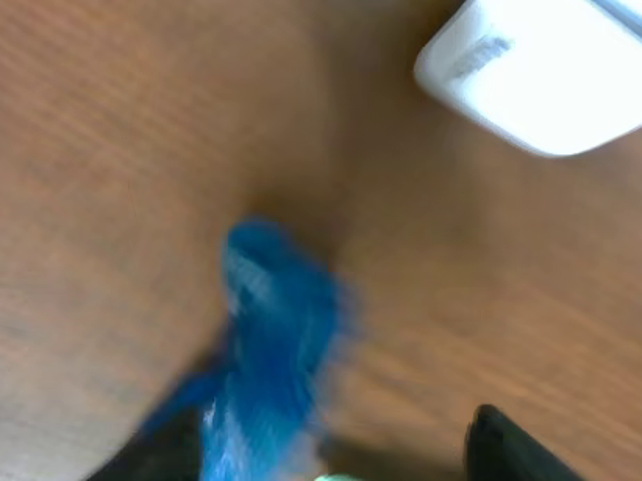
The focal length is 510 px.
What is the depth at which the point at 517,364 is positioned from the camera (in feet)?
0.76

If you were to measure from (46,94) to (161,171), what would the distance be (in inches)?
1.85

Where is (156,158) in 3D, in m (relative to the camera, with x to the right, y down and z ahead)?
(-0.061, -0.031, 0.192)

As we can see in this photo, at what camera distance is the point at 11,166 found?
178 mm

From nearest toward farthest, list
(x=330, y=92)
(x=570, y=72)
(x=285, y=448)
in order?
(x=285, y=448) < (x=570, y=72) < (x=330, y=92)

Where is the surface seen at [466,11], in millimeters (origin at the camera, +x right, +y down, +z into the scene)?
(53, -83, 184)

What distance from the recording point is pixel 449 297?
225 mm

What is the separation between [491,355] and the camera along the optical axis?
22.9cm

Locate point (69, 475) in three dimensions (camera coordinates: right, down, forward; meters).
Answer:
(-0.088, 0.082, 0.176)

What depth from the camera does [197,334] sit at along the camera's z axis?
19.2 centimetres

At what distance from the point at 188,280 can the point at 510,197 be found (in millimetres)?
151

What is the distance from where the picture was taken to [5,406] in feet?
0.56

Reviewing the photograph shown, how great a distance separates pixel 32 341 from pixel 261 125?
11.5 centimetres

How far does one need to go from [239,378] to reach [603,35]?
0.17m

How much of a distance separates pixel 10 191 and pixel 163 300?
6.4 centimetres

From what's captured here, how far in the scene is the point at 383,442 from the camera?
0.21m

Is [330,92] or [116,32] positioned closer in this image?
[116,32]

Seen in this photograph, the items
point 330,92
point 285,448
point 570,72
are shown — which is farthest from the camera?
point 330,92

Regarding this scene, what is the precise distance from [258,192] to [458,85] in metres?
0.10

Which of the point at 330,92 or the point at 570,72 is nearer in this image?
the point at 570,72

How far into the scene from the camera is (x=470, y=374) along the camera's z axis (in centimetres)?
22.5

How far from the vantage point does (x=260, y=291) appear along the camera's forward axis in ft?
0.58
